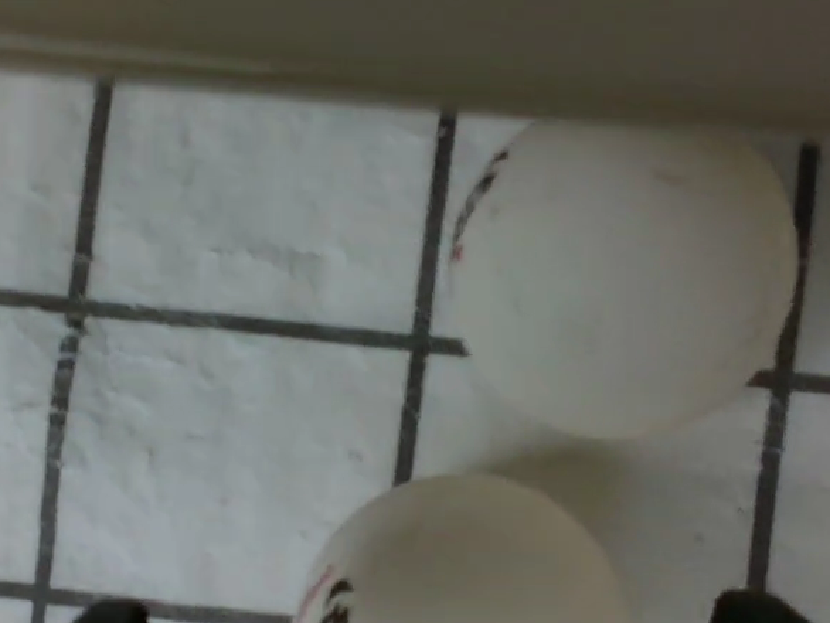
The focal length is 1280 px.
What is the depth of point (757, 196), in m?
0.141
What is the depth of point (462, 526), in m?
0.144
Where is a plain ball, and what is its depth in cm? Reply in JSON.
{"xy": [621, 261], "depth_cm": 13.7}
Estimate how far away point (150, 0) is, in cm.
8.6
